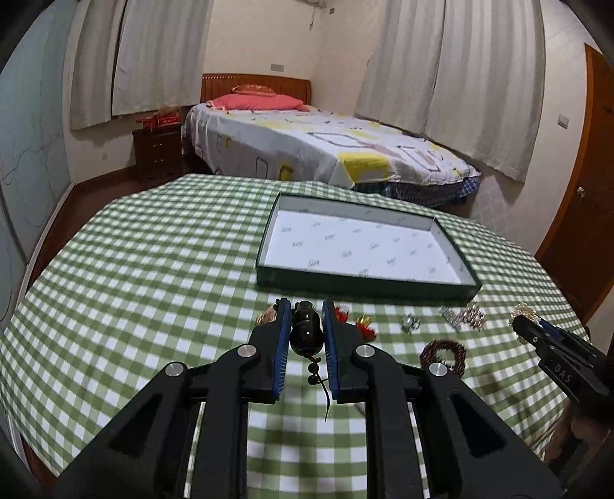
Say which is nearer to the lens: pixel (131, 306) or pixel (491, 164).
pixel (131, 306)
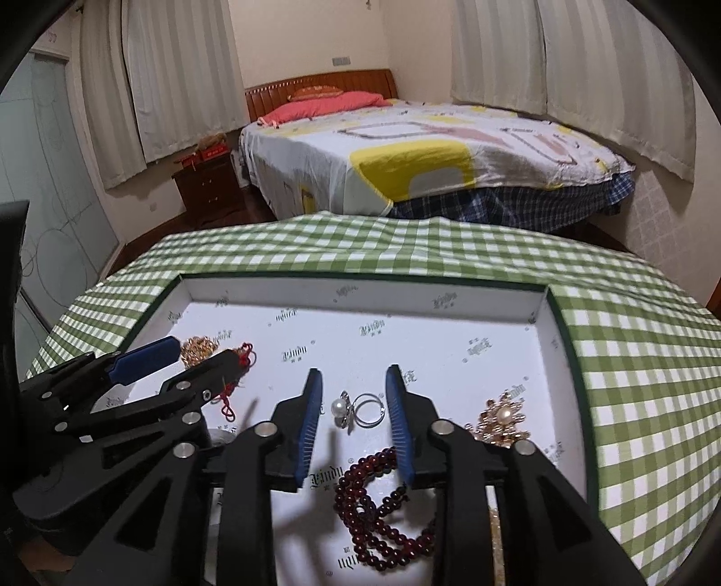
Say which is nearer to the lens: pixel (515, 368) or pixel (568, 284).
pixel (515, 368)
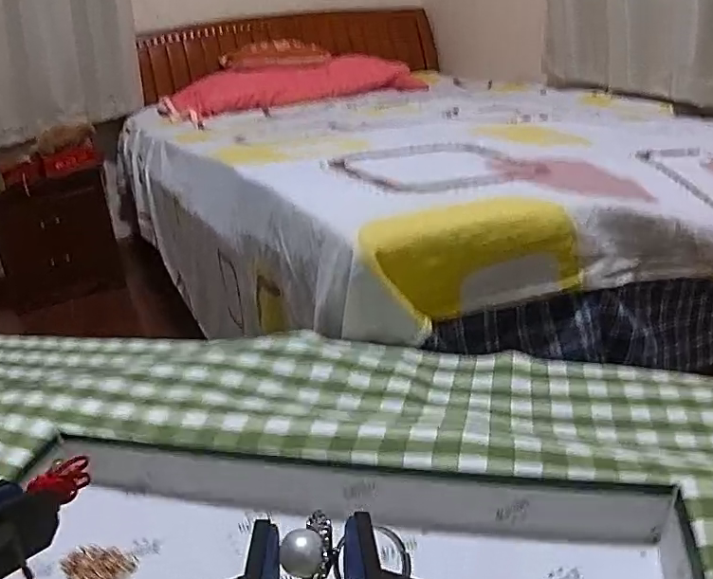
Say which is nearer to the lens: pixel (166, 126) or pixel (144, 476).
pixel (144, 476)
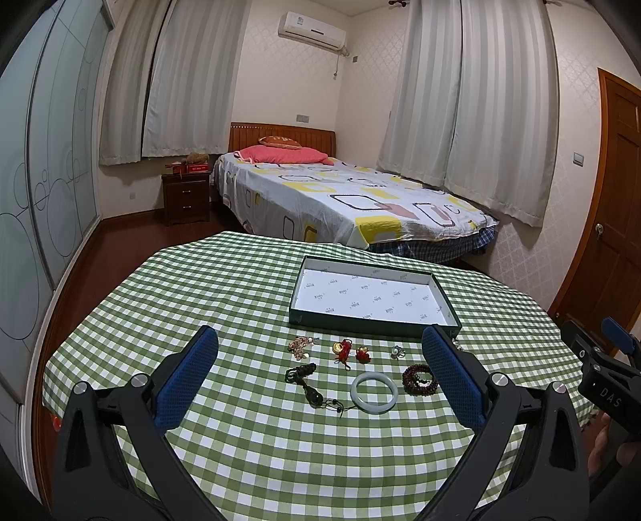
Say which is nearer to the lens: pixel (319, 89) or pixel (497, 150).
pixel (497, 150)
